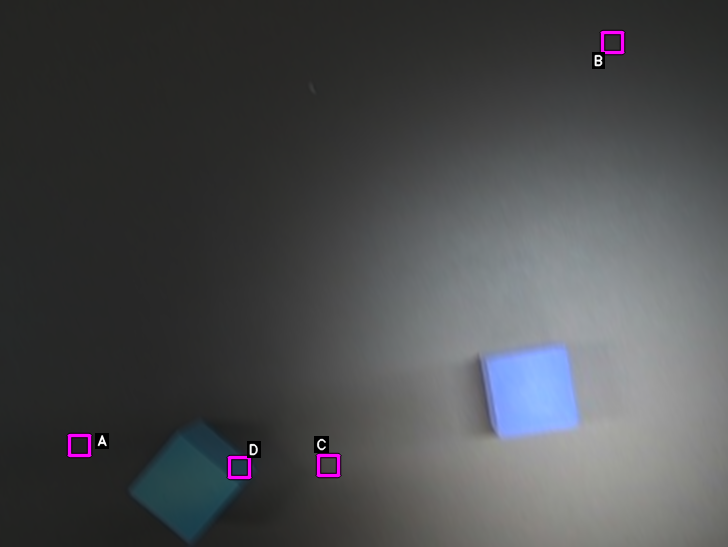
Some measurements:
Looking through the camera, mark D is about 0.565 m away.
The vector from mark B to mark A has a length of 0.542 m.
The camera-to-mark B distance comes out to 0.597 m.
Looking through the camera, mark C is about 0.596 m away.
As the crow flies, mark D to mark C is 0.074 m.
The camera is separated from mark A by 0.610 m.
